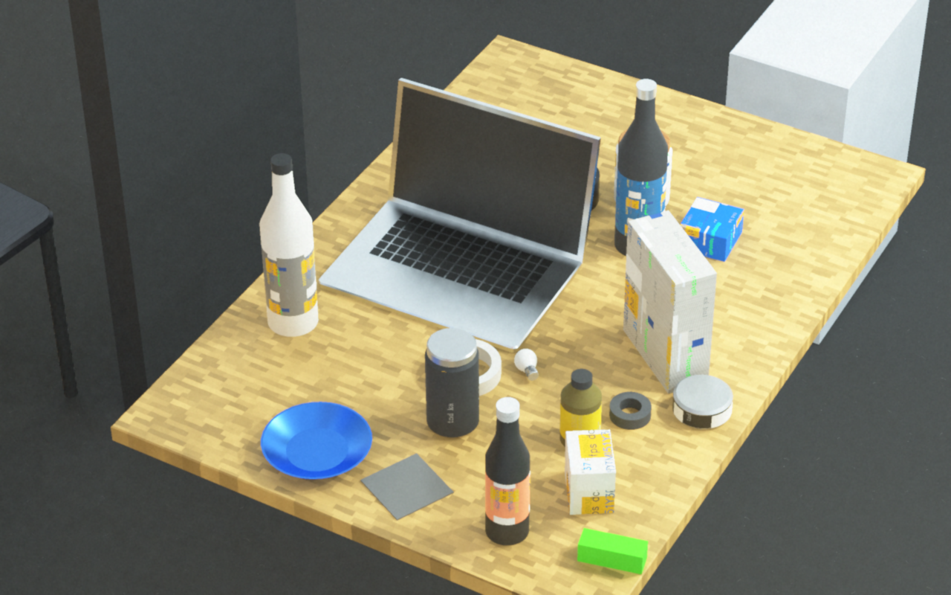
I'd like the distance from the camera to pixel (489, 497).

3.17 meters

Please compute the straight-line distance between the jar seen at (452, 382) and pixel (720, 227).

0.59 meters

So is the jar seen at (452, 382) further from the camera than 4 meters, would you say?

no

